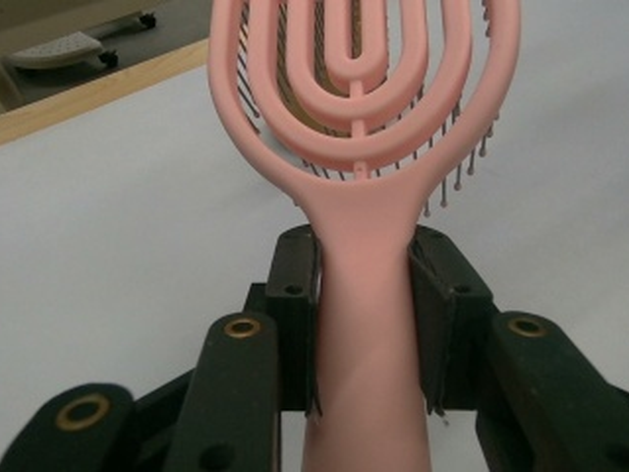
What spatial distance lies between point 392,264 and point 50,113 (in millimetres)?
418

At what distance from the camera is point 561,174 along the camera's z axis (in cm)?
24.9

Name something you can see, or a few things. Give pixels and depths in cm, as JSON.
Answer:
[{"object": "hairbrush", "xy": [362, 325], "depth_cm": 7.7}, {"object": "table", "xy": [77, 227], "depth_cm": 26.0}]

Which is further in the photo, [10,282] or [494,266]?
[10,282]

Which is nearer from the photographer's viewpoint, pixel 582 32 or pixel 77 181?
pixel 77 181

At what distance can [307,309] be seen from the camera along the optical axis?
0.221 feet

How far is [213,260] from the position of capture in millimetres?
233

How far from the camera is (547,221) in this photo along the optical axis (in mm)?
228

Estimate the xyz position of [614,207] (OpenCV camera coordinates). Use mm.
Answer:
(163, -15, 230)

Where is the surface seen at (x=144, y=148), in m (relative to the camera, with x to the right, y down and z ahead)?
(-0.122, -0.063, 0.306)

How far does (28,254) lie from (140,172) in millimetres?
84

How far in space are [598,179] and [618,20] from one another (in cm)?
21.5

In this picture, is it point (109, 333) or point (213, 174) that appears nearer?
point (109, 333)

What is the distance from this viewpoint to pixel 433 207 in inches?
9.55

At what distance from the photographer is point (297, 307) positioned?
0.067 m

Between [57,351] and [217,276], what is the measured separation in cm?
8.3

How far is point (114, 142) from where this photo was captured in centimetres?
31.4

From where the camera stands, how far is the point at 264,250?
234mm
